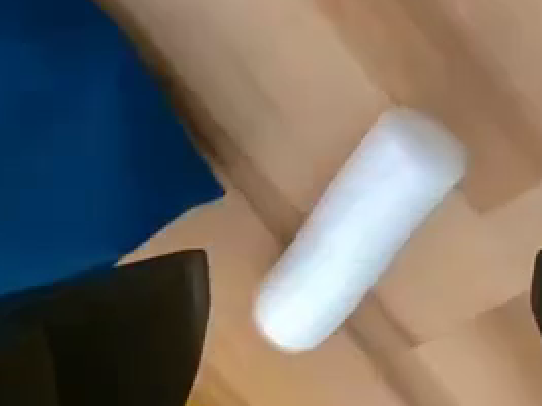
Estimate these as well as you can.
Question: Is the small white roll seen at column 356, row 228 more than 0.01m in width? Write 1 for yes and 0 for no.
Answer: 1

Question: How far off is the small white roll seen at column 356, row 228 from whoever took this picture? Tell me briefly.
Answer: Around 0.171m.

